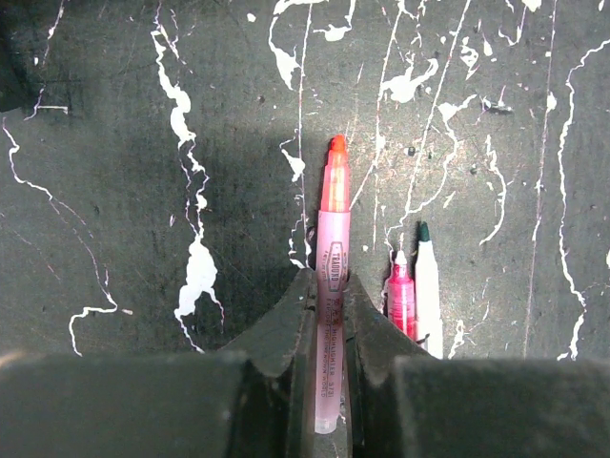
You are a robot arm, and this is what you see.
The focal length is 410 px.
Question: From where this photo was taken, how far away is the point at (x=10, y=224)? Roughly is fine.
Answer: 6 inches

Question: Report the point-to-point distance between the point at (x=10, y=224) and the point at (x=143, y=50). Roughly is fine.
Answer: 3 inches

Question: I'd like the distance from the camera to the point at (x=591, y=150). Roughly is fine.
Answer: 6 inches

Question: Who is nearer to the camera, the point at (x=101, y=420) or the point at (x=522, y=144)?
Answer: the point at (x=101, y=420)

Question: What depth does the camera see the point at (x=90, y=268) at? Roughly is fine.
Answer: 6 inches

